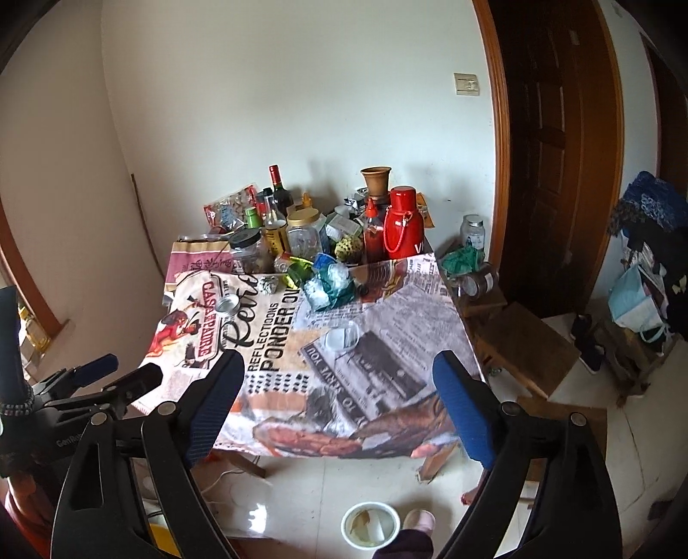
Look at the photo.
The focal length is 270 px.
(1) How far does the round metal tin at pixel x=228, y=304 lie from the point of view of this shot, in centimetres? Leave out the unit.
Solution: 66.8
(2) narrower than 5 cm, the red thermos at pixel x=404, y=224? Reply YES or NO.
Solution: NO
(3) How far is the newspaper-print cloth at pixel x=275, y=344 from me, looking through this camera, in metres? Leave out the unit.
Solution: 0.531
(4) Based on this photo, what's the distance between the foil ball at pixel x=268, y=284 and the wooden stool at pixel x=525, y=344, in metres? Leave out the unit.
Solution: 0.815
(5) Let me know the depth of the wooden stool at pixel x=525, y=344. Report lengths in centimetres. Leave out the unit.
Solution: 69.0
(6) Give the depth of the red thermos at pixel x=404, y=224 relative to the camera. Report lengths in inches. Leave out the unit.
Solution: 23.8
